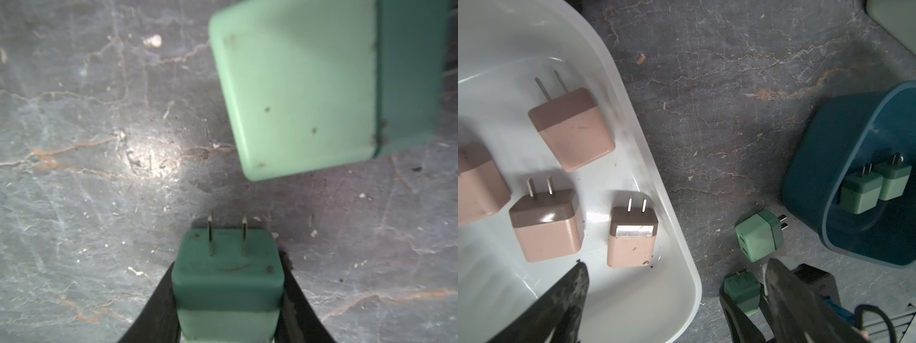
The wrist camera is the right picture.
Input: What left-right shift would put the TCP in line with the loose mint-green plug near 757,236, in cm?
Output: right by 9.7 cm
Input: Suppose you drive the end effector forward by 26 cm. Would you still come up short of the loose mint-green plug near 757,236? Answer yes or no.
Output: no
